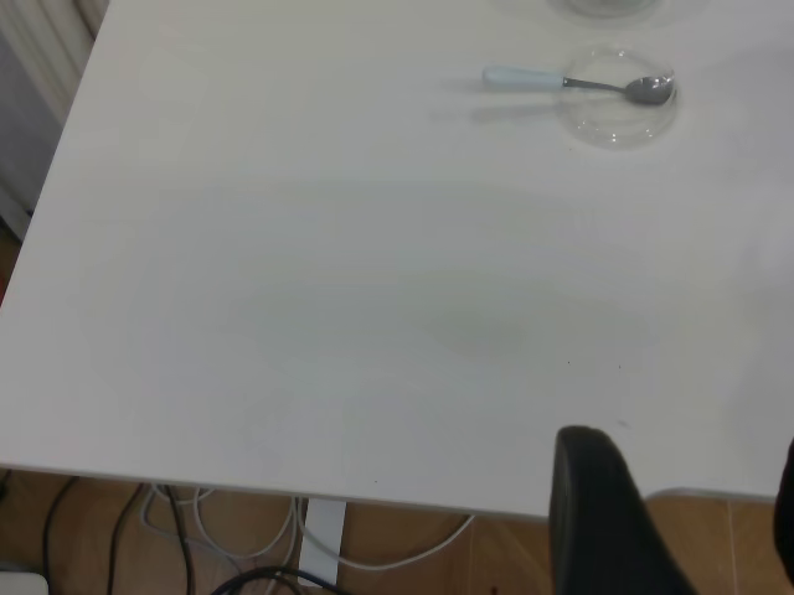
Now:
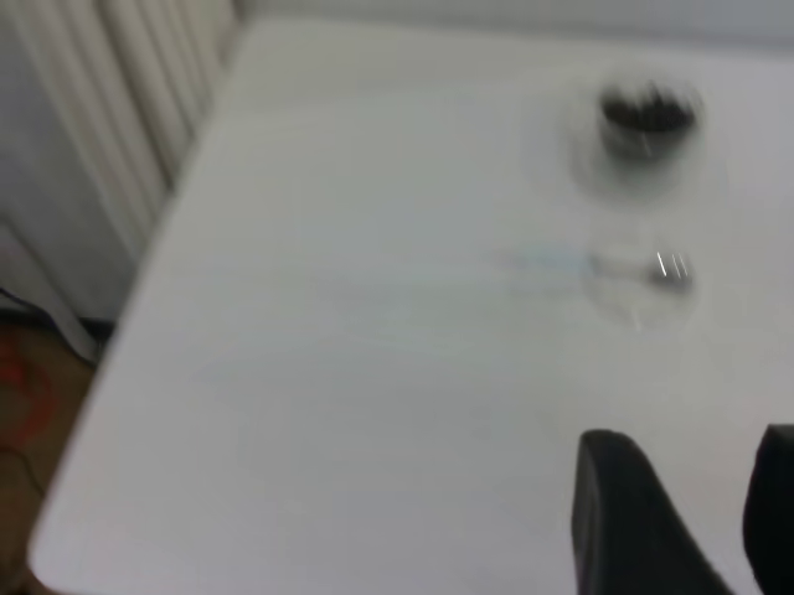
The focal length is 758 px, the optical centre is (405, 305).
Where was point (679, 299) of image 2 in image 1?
[658, 115]
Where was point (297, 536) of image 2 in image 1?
[252, 387]
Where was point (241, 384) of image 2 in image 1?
[179, 233]
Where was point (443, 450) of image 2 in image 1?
[406, 290]
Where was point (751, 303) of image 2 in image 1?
[736, 114]
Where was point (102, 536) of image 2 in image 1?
[37, 400]
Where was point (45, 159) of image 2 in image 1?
out of view
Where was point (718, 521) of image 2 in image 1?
[702, 344]
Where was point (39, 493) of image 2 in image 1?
out of view
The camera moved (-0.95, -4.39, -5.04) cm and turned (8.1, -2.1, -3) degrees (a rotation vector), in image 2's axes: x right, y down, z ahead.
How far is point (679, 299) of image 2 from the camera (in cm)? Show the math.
In image 1: (658, 115)
Lens distortion: small
Without the rotation = (658, 115) rotated by (-8.1, 2.1, 3) degrees = (690, 238)
Disparity in y = 238 - 299 = -61 px
Pixels from centre = 238 - 305 = -67 px
Depth = (focal length * move down - pixels from centre * move ahead) / disparity = (758 * (-4.39) - (-67) * (-5.04)) / (-61) = (-3327.62 - 337.68) / (-61) = -3665.3 / (-61) = 60.1 cm
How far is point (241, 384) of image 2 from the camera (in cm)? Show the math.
In image 1: (179, 233)
Lens distortion: small
Without the rotation = (179, 233) rotated by (-8.1, 2.1, 3) degrees = (211, 330)
Disparity in y = 330 - 384 = -54 px
Pixels from centre = 330 - 305 = 25 px
Depth = (focal length * move down - pixels from centre * move ahead) / disparity = (758 * (-4.39) - 25 * (-5.04)) / (-54) = (-3327.62 - (-126)) / (-54) = -3201.62 / (-54) = 59.3 cm
